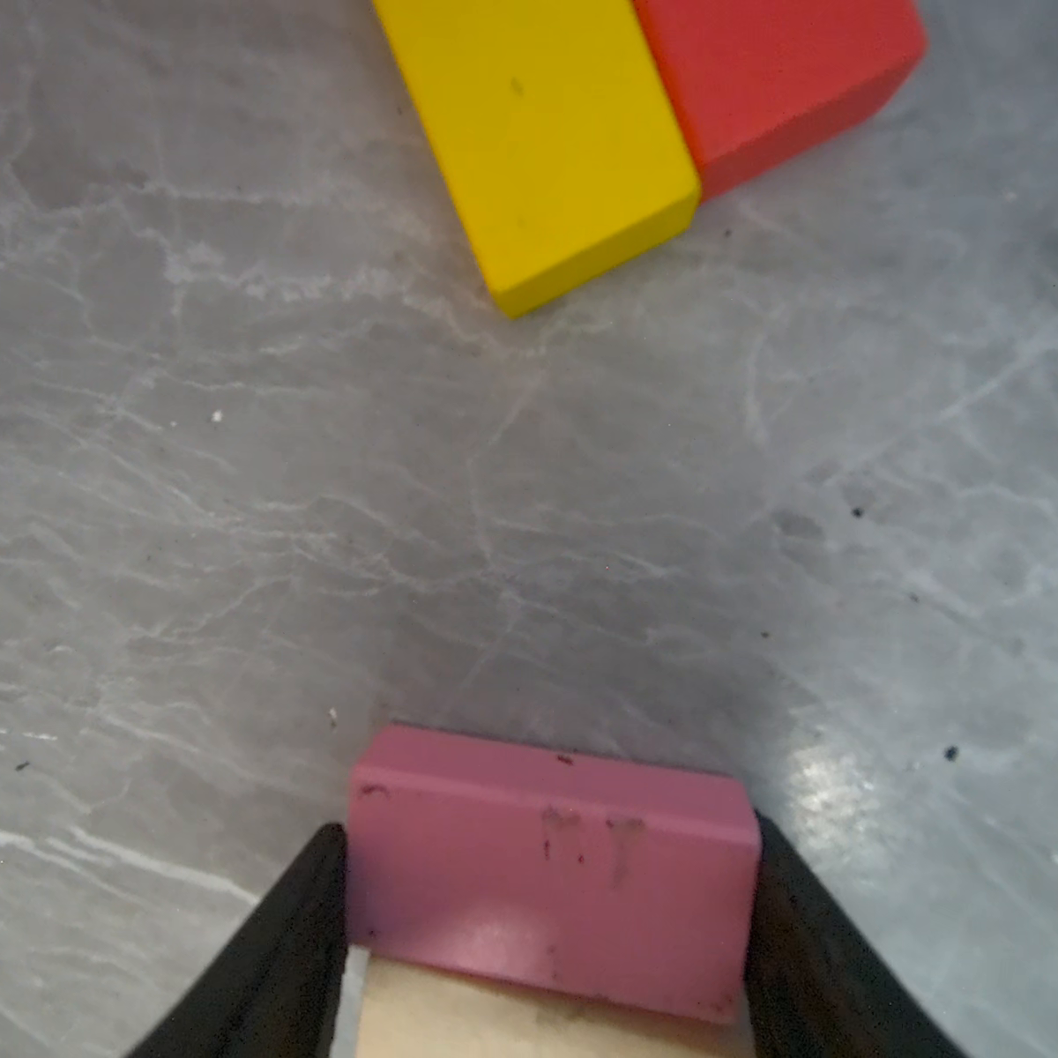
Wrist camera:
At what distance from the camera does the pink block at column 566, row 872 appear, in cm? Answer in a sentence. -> The z-distance from the camera to the pink block at column 566, row 872 is 8.6 centimetres.
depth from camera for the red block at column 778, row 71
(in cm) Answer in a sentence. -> The red block at column 778, row 71 has a depth from the camera of 7.2 centimetres.
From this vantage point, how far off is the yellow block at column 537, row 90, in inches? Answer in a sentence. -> The yellow block at column 537, row 90 has a depth from the camera of 2.9 inches.
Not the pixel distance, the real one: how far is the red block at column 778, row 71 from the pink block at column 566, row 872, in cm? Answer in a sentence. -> The direct distance between the red block at column 778, row 71 and the pink block at column 566, row 872 works out to 10.3 centimetres.
